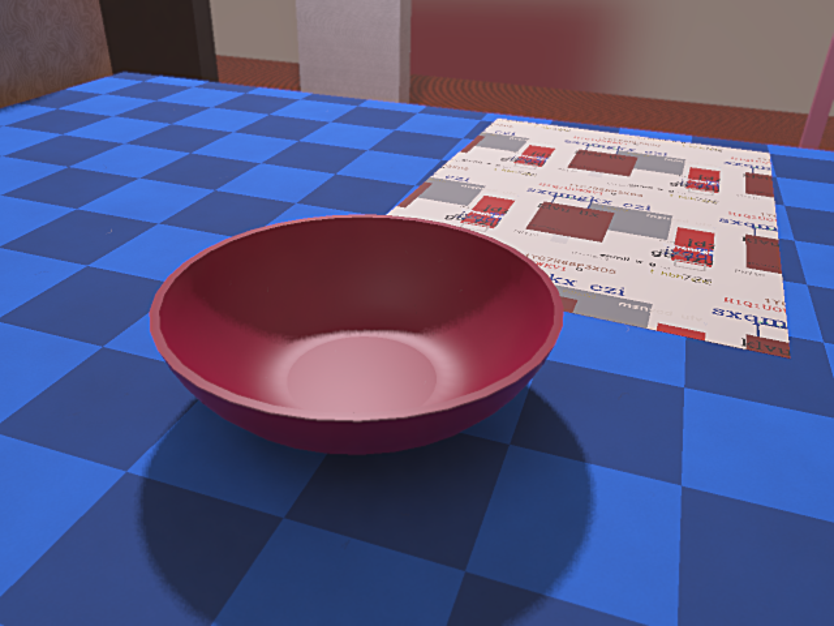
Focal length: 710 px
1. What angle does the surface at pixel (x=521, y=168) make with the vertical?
90 deg.
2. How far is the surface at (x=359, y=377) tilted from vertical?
90 deg.
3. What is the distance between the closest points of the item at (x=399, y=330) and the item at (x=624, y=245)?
0.033 m.
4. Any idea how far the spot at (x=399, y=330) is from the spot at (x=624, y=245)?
0.153 m.
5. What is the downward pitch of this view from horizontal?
30 deg.
